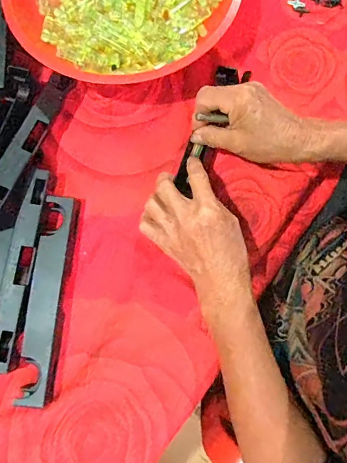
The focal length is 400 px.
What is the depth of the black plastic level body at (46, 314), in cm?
39.0
